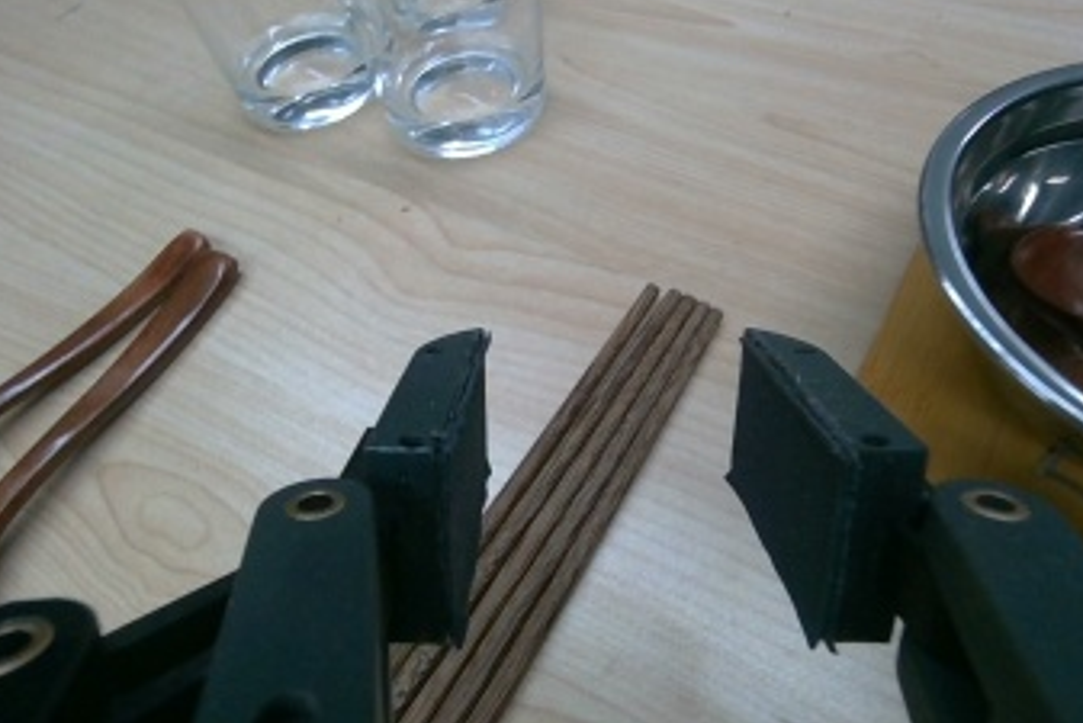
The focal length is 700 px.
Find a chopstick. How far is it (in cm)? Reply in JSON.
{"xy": [547, 518], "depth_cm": 17.7}
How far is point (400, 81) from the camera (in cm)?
24.0
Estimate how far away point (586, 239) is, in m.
0.237
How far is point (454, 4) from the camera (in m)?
0.218
